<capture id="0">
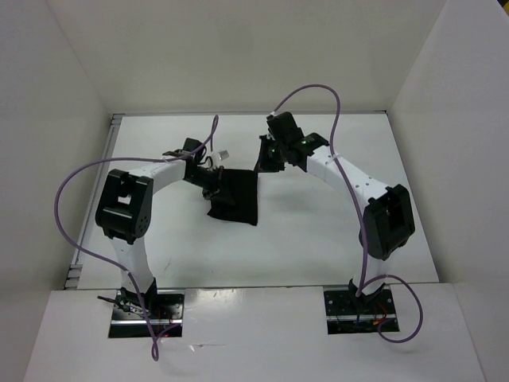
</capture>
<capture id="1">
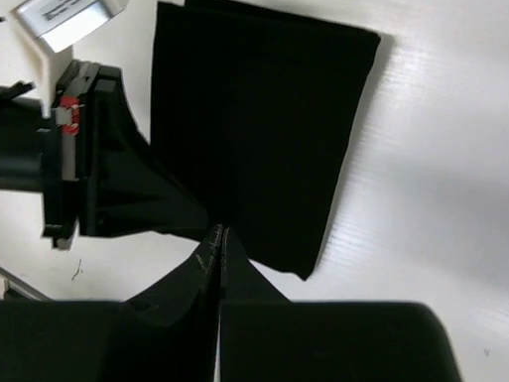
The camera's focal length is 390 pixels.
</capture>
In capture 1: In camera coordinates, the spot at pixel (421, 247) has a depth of 28.1 centimetres.
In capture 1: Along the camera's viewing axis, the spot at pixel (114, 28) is 34.8 centimetres out.
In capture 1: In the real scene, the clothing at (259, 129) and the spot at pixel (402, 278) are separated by 15.4 centimetres, point to point.
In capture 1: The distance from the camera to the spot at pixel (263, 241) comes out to 32.6 centimetres.
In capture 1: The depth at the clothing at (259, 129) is 30.0 centimetres.
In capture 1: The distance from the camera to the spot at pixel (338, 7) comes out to 26.1 centimetres.
